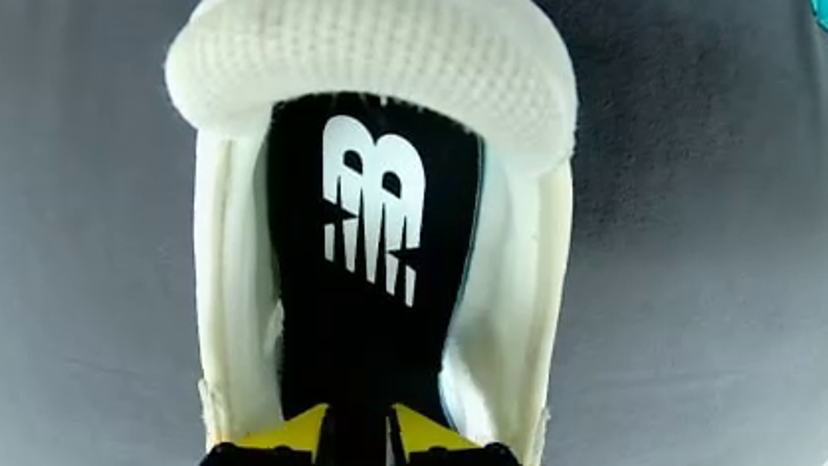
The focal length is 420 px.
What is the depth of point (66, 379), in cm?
21.5
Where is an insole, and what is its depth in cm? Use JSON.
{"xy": [375, 181], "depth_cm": 11.2}
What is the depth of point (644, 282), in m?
0.164
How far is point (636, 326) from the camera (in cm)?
17.4
